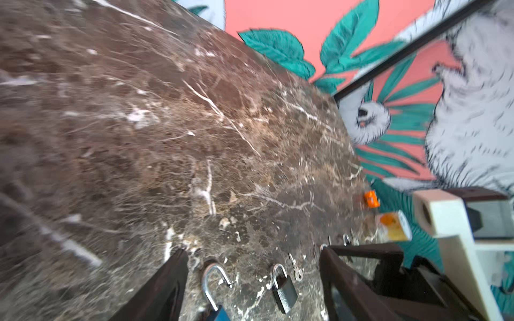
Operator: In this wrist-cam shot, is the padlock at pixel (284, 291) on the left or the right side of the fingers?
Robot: right
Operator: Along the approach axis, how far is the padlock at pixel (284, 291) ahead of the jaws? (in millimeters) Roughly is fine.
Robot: 77
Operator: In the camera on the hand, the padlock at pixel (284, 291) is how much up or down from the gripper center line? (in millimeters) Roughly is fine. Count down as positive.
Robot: 173
